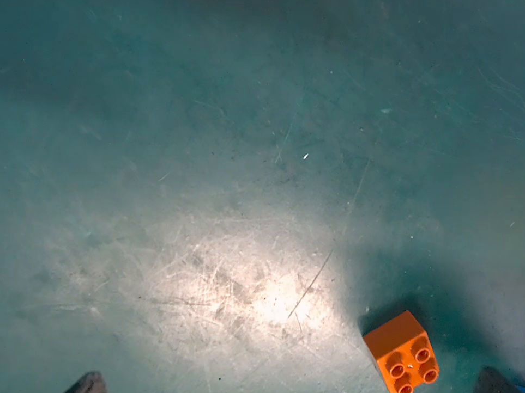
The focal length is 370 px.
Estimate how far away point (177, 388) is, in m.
0.20
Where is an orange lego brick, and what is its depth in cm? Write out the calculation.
Location: (399, 344)
Edges: (379, 368), (429, 343)
Span in the image = sqrt((429 - 379)^2 + (368 - 343)^2) = 56 px
Real span ≈ 3.1 cm
Depth = focal length * real span / span in the image = 370 * 3.1 / 56 = 20.5 cm
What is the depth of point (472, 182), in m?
0.20
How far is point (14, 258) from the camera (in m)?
0.16
